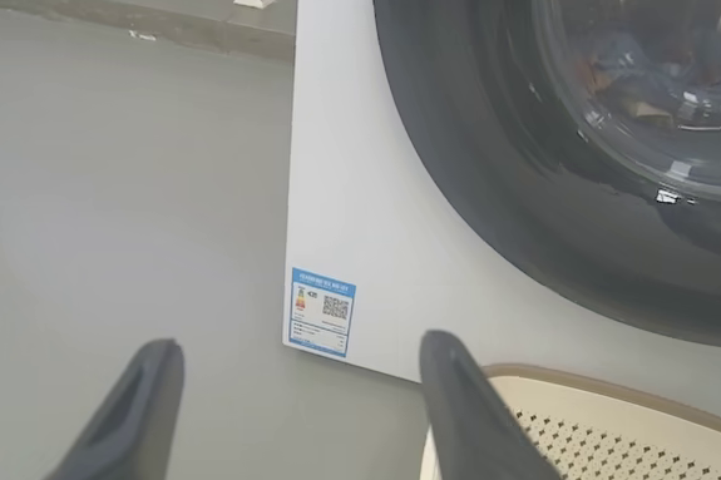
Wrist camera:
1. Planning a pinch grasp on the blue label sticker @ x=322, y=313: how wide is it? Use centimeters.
6.7 centimeters
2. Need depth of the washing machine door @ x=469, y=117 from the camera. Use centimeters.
41.9 centimeters
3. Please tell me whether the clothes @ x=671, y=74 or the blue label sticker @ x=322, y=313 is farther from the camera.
the blue label sticker
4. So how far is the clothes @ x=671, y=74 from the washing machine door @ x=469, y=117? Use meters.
0.160 meters
